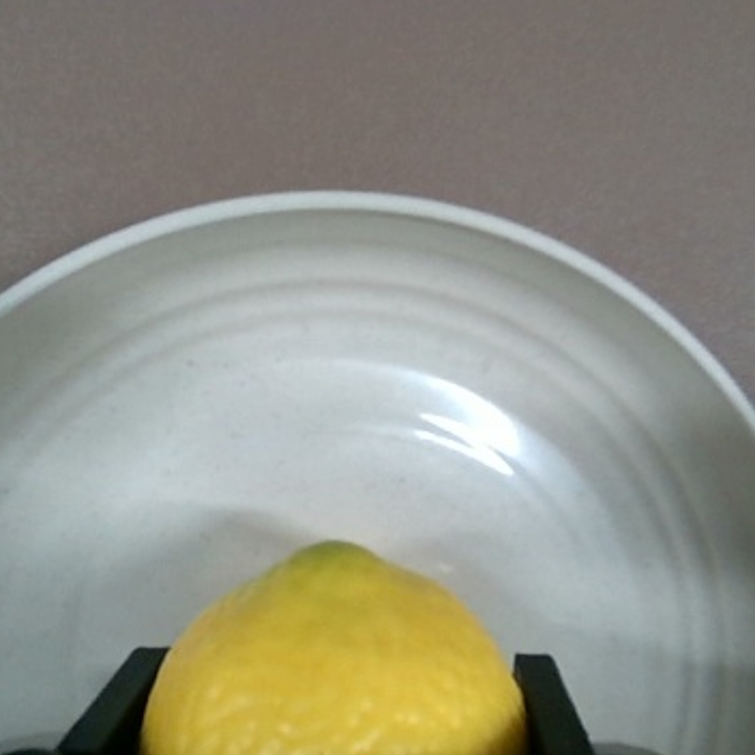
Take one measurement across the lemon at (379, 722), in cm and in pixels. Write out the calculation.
True size ~ 5.8 cm
Edge pixels: (142, 722), (526, 722)
Size in pixels = 526 - 142 = 384 px
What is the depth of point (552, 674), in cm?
14.6
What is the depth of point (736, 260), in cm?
17.8
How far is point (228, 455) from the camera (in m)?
0.154
